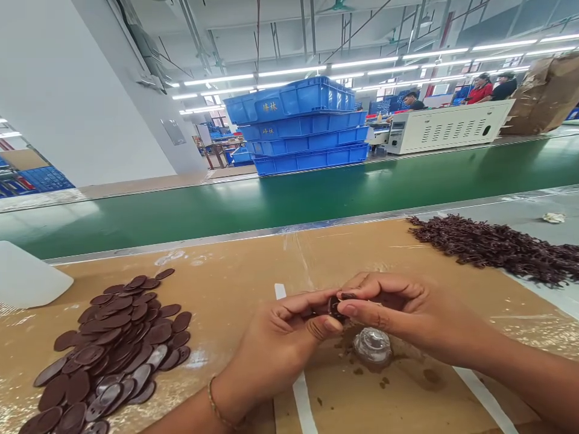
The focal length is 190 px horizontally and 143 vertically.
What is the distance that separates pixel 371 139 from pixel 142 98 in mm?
1439

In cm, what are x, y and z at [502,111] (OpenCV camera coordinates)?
(108.6, -71.2, 100.0)

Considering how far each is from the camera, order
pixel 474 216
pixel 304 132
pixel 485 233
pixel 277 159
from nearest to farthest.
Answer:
pixel 485 233 < pixel 474 216 < pixel 304 132 < pixel 277 159

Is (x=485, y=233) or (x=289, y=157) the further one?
(x=289, y=157)

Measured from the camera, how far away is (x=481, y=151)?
120.2 centimetres

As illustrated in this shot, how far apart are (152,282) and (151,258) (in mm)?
106

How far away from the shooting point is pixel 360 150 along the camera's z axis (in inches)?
39.56

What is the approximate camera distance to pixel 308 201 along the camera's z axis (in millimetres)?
1282

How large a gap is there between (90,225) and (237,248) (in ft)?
6.246

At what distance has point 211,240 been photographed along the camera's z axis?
461 millimetres

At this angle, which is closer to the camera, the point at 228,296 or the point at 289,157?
the point at 228,296

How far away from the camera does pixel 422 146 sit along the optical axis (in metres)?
1.053

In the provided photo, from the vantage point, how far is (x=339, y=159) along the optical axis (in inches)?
39.71

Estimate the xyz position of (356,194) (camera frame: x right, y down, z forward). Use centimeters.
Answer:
(45.6, -20.0, 130.9)

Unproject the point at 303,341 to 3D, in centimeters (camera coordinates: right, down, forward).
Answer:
(1.1, 13.6, 15.4)

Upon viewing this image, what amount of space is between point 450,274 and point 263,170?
0.902m

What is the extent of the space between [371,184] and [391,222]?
921mm

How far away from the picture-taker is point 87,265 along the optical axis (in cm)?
42.4

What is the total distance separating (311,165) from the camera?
1.003m

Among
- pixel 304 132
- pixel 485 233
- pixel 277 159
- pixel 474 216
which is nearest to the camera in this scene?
pixel 485 233

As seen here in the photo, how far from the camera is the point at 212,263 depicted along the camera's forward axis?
14.99 inches

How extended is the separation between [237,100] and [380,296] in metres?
0.934
